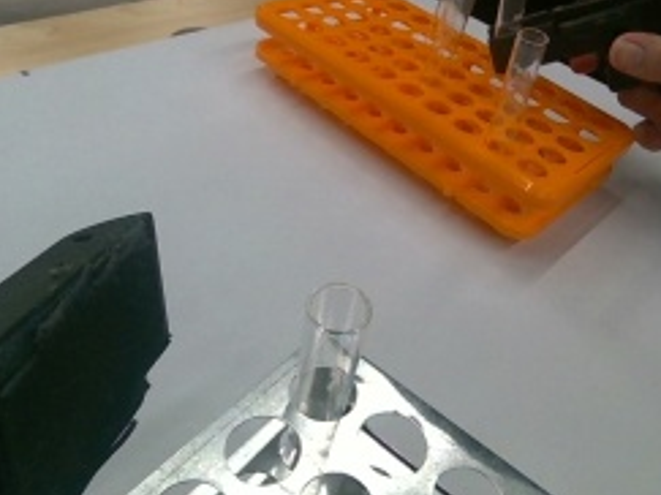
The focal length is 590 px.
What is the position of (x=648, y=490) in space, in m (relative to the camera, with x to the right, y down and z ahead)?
(0.131, 0.100, 0.234)

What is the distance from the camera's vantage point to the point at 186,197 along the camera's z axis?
325mm

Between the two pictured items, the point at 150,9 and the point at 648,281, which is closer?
the point at 648,281

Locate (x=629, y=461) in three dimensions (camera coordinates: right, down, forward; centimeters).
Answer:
(12.8, 9.1, 24.3)

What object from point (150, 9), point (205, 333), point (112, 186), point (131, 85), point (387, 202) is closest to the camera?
point (205, 333)

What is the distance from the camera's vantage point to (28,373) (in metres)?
0.065

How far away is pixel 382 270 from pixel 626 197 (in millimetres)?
200

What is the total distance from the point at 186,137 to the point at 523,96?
19.9cm

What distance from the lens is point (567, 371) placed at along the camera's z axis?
274 millimetres

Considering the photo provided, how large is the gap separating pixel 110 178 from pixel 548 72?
15.11 inches

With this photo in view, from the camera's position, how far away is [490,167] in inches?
12.14

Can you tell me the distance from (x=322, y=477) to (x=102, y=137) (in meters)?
0.269

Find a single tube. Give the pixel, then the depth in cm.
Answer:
(333,352), 14.0 cm

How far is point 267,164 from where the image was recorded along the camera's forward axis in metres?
0.356

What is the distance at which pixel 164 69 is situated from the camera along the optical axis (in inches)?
16.38

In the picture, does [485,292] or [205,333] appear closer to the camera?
[205,333]

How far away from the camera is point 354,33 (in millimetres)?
398

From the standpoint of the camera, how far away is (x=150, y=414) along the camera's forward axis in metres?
0.235
